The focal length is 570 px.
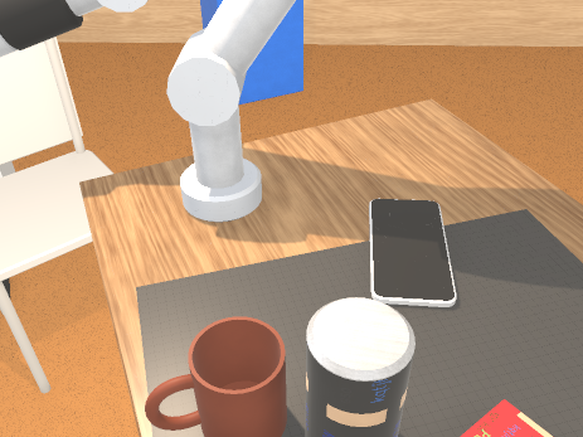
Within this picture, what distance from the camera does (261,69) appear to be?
2876 millimetres

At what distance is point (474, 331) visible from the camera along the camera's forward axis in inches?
20.07

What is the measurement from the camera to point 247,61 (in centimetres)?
54.8

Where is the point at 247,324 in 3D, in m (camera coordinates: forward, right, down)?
(0.420, -0.033, 0.078)

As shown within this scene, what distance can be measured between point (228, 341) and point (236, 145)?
0.250 m

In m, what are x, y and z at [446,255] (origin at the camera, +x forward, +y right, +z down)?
(0.578, 0.153, 0.036)

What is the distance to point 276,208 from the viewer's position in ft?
2.158

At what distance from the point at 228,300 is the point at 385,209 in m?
0.209

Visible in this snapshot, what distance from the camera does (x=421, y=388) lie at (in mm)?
463

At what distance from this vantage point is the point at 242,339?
0.431 meters

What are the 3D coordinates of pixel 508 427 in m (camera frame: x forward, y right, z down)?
(0.404, 0.150, 0.145)

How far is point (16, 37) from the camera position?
0.573 meters

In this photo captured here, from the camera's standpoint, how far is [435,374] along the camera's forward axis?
1.554ft

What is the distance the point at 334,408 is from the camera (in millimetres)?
352
